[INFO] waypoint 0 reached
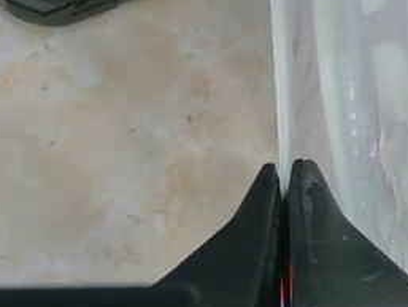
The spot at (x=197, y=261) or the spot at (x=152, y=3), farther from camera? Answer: spot at (x=152, y=3)
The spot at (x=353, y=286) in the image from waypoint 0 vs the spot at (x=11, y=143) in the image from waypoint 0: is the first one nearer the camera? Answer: yes
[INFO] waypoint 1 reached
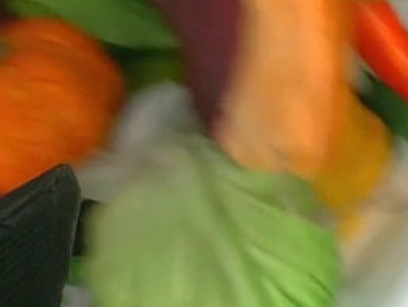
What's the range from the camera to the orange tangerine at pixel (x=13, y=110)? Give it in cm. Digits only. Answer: 26.2
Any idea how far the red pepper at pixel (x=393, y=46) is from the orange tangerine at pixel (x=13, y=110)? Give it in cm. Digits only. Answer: 15.7
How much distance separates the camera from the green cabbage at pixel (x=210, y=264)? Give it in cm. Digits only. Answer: 24.2
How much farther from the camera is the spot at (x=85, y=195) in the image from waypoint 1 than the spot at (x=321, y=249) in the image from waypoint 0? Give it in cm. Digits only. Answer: 16.9
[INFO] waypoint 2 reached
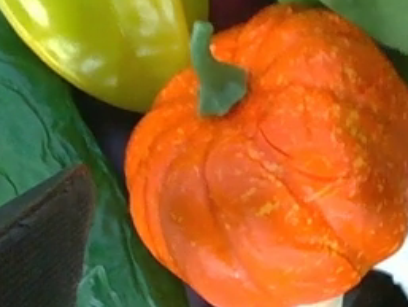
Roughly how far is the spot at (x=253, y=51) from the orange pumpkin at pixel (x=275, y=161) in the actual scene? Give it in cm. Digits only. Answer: 3.1
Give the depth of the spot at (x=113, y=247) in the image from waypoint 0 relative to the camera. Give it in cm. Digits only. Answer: 31.5
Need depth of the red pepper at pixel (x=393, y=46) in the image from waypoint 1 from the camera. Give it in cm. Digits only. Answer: 29.0
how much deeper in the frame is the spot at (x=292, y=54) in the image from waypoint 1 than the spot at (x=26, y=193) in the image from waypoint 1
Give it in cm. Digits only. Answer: 8.7
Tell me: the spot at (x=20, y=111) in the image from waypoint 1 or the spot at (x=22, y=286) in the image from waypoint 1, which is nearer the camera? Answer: spot at (x=22, y=286) in the image from waypoint 1
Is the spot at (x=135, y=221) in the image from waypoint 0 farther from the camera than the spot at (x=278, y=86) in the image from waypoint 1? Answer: yes
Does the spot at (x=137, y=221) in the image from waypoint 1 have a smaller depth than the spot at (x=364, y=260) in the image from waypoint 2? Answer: no
